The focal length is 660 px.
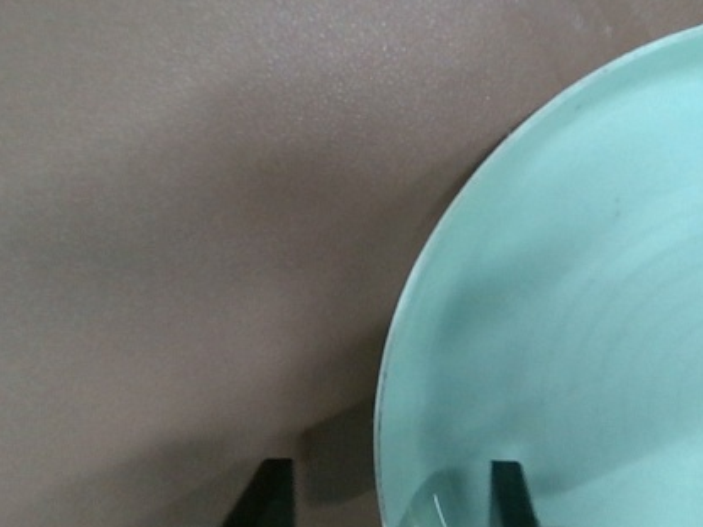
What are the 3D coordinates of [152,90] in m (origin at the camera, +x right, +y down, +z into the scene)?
(-0.042, -0.037, 0.145)

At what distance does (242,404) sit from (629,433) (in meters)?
0.097

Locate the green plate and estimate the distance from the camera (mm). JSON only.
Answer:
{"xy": [697, 343], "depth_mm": 154}

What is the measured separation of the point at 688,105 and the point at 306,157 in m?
0.088

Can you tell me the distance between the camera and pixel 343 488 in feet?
0.545

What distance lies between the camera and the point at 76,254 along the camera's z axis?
154mm

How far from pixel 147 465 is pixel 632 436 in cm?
12.0

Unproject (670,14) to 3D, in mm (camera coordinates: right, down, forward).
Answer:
(72, -56, 138)

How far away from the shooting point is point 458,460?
0.160 meters

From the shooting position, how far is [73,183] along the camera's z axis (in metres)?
0.150

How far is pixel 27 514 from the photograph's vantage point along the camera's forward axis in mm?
168

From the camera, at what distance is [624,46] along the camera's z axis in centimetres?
14.1

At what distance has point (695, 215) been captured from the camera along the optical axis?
0.147 metres

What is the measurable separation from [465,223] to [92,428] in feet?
0.329

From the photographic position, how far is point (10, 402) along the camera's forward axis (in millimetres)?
162
